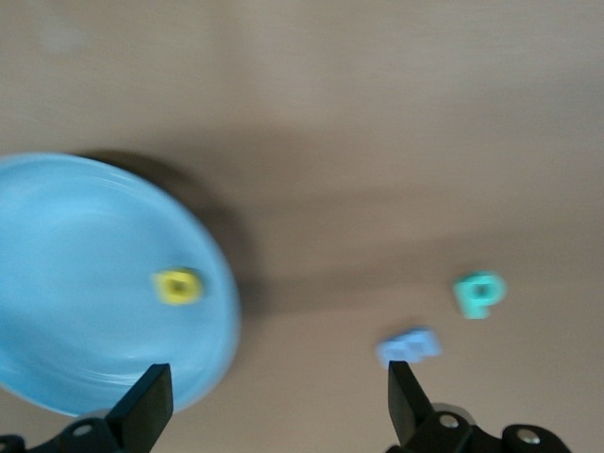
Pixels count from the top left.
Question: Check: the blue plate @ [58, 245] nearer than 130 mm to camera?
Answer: No.

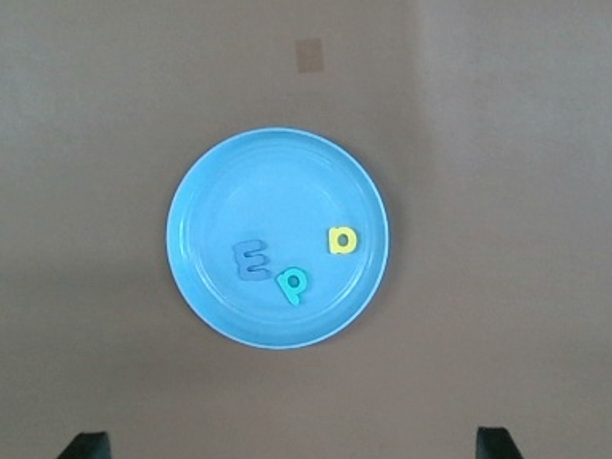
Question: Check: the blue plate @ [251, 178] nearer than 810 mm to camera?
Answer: Yes.

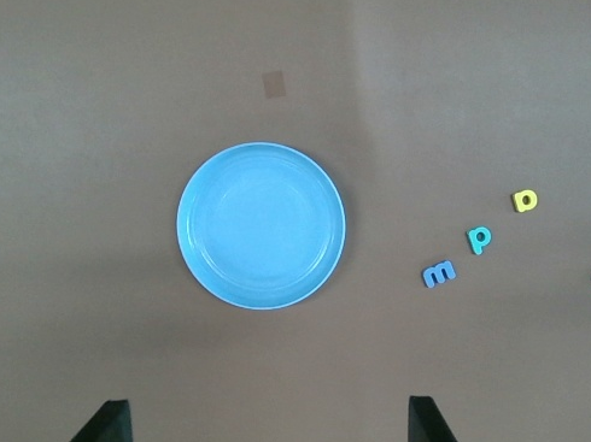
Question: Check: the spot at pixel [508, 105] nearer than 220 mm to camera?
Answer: No.

